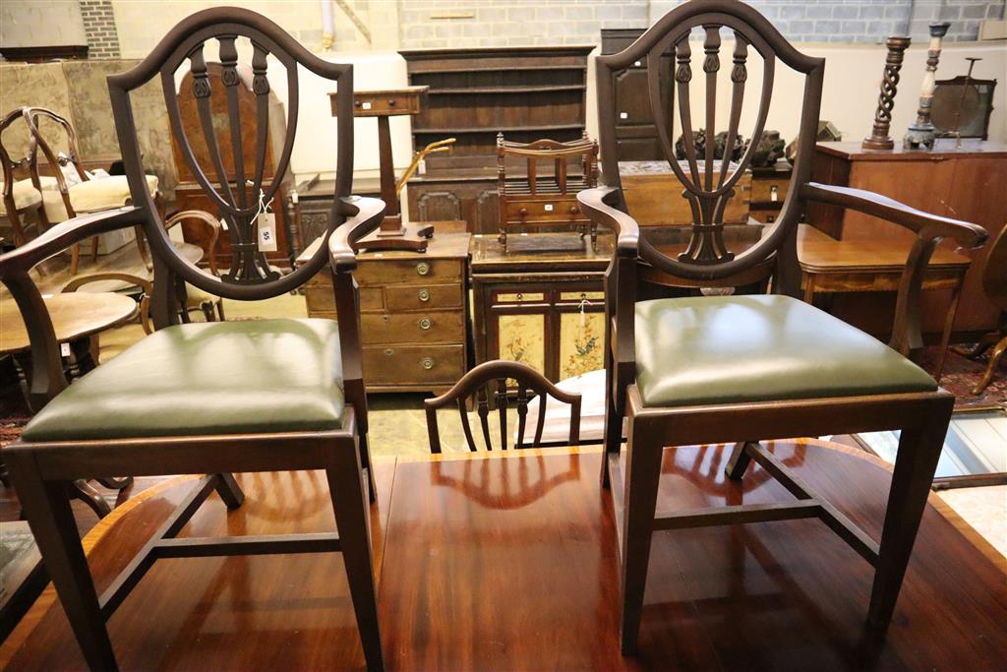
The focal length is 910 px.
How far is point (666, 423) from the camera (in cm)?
142.7
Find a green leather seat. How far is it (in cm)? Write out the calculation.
Pixel: (206, 383)
Edge pixels: (28, 425), (341, 362)
Span in the image = sqrt((341 - 28)**2 + (425 - 362)**2) = 319 px
True span ~ 50.7 cm
Distance from the camera = focal length * true span / span in the image = 910 * 50.7 / 319 = 144.6 cm
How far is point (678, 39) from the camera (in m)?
1.705
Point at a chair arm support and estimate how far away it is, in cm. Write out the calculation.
Pixel: (897, 213)
Edge pixels: (802, 186), (983, 239)
Span in the image = sqrt((983 - 802)**2 + (239 - 186)**2) = 189 px
True span ~ 31.9 cm
Distance from the camera = focal length * true span / span in the image = 910 * 31.9 / 189 = 153.6 cm
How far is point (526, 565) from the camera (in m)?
1.686
